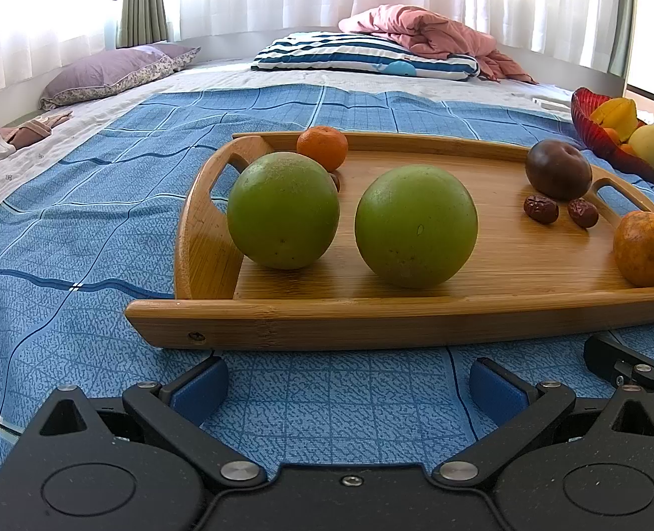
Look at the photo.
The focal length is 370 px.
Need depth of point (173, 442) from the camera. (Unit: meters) around 0.066 meters
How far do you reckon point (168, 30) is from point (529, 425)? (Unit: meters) around 1.853 meters
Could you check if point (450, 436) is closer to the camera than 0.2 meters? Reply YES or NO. YES
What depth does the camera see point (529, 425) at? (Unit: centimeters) around 6.8 centimeters
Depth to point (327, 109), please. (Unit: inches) around 19.5 inches
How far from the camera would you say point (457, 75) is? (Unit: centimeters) around 95.6 centimeters
